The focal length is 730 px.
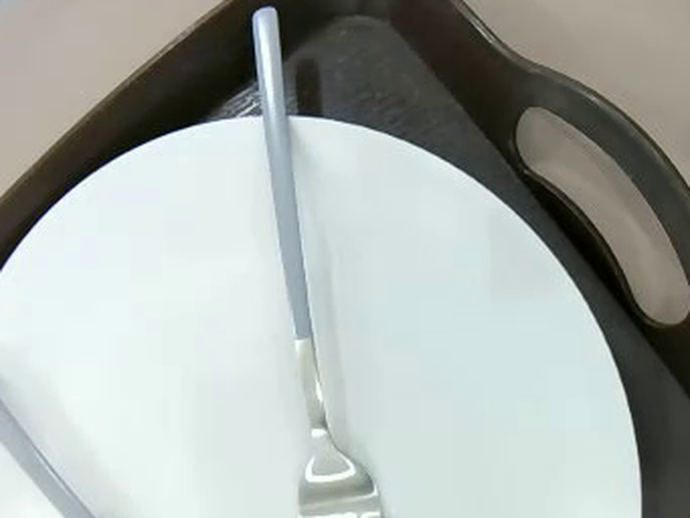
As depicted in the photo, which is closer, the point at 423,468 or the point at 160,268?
the point at 423,468

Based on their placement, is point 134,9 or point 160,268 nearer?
point 160,268

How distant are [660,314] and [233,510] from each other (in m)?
0.157

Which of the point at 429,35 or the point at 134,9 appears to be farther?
the point at 134,9

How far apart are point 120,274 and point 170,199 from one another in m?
0.032

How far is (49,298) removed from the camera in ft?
0.866

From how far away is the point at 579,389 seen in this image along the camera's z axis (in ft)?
0.677

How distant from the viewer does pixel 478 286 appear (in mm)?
222

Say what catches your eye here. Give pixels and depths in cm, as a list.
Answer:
- knife [31,456]: 24.9 cm
- fork [304,314]: 23.2 cm

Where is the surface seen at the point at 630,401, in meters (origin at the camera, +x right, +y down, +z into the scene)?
(0.091, 0.045, 0.219)

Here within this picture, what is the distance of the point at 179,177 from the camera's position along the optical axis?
0.257 meters

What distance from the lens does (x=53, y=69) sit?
314 millimetres

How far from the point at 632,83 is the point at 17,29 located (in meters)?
0.281

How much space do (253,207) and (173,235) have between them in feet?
0.104

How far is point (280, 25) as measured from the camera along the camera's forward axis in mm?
270

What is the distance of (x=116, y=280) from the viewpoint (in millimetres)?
259

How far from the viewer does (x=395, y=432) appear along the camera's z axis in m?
0.226

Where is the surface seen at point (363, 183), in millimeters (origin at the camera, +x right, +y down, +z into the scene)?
(6, -25, 238)
